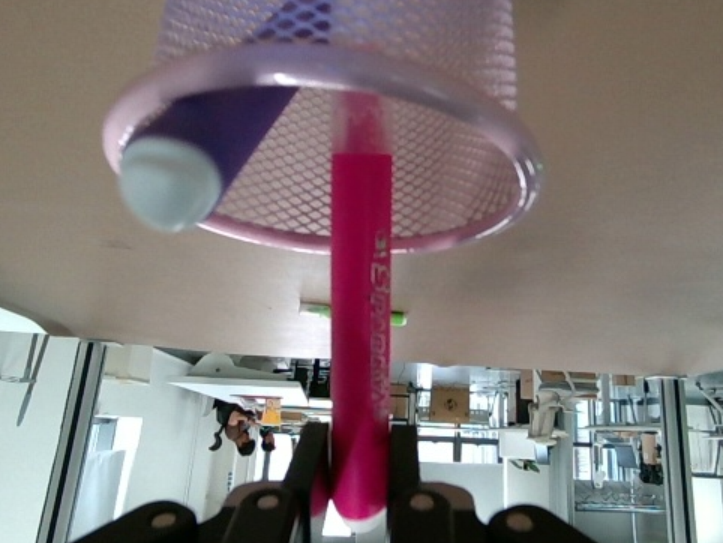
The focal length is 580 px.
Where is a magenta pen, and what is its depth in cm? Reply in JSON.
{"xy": [360, 323], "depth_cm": 13.5}
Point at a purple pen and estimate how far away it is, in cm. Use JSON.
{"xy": [216, 128], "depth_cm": 8.8}
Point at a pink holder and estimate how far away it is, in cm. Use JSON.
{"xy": [497, 128], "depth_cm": 10.0}
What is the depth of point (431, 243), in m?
0.159
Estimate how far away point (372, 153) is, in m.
0.127
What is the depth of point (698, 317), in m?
0.666
